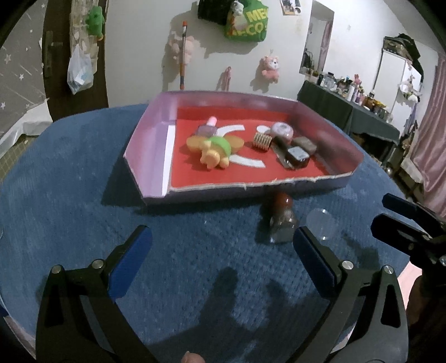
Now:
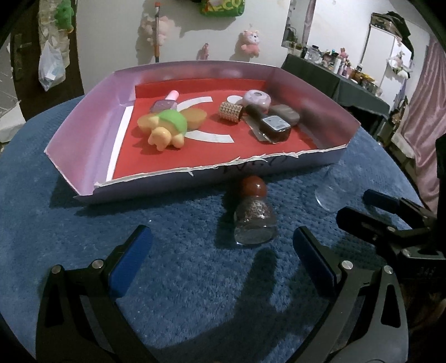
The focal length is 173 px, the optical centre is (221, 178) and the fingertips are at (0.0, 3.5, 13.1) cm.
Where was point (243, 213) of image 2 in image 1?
[277, 219]
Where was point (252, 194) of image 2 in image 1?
[283, 205]
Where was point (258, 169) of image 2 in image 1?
[287, 189]
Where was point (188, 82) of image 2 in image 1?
[223, 110]
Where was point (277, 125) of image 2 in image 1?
[299, 155]
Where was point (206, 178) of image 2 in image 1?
[249, 193]
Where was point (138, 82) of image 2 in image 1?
[181, 105]
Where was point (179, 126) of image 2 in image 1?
[226, 151]
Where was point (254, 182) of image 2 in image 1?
[284, 197]
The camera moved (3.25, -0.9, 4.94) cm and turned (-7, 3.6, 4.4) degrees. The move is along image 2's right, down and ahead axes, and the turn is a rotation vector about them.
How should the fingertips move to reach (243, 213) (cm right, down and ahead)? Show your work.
In image 1: (277, 219)
Lens distortion: too large to triangulate
Estimated depth: about 11.8 cm
Right of the camera = (x - centre x) * depth / focal length = (243 - 221) * 11.8 / 173 = 1.5 cm
Down from the camera = (y - centre y) * depth / focal length = (213 - 178) * 11.8 / 173 = 2.4 cm
From the fingertips = (right, down, depth) - fingertips = (1.5, 2.4, 11.8) - (0.0, 3.5, 13.1) = (1.5, -1.1, -1.3) cm
Would the fingertips close on that exact spot? maybe
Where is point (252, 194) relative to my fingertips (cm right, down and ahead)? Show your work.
In image 1: (283, 205)
Lens distortion: too large to triangulate
Estimated depth: about 12.9 cm
Right of the camera = (x - centre x) * depth / focal length = (252 - 221) * 12.9 / 173 = 2.3 cm
Down from the camera = (y - centre y) * depth / focal length = (194 - 178) * 12.9 / 173 = 1.2 cm
From the fingertips = (right, down, depth) - fingertips = (2.3, 1.2, 12.9) - (0.0, 3.5, 13.1) = (2.3, -2.3, -0.2) cm
Would the fingertips close on that exact spot? no
